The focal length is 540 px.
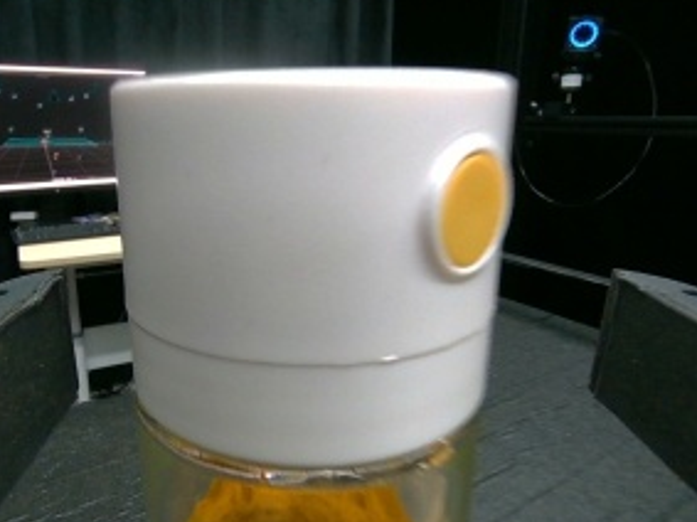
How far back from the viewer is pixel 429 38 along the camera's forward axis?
152.8cm

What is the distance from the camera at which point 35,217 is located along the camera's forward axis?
175.9 centimetres

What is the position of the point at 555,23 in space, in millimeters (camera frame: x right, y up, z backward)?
(491, 572, -1354)

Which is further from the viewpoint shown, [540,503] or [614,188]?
[614,188]

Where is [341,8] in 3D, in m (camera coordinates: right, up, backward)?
(-0.038, 1.121, -2.382)

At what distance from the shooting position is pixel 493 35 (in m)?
1.38

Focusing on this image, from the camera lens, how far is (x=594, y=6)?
127.8cm

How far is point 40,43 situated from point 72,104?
1.005 ft

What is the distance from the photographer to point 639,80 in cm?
124.6

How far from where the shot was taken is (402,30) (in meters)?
1.60

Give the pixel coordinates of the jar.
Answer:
(309,284)

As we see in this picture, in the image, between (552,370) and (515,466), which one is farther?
(552,370)

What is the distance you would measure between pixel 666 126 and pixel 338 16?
1.62 meters

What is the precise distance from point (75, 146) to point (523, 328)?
1.56 metres

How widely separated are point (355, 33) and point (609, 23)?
1.36m

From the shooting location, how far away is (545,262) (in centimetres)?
140.2

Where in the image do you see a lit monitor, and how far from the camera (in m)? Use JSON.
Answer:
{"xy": [28, 131], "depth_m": 1.643}

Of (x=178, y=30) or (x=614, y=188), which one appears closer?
(x=614, y=188)

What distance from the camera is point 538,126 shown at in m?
1.37
